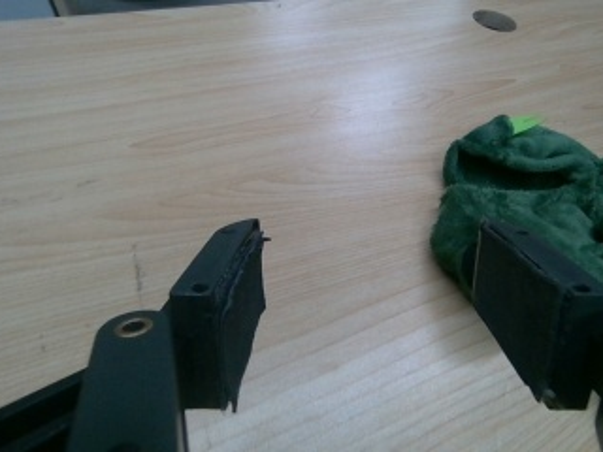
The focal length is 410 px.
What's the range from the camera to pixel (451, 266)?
21.3 cm
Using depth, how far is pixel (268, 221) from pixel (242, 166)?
4.8 cm
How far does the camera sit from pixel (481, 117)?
32.0 cm
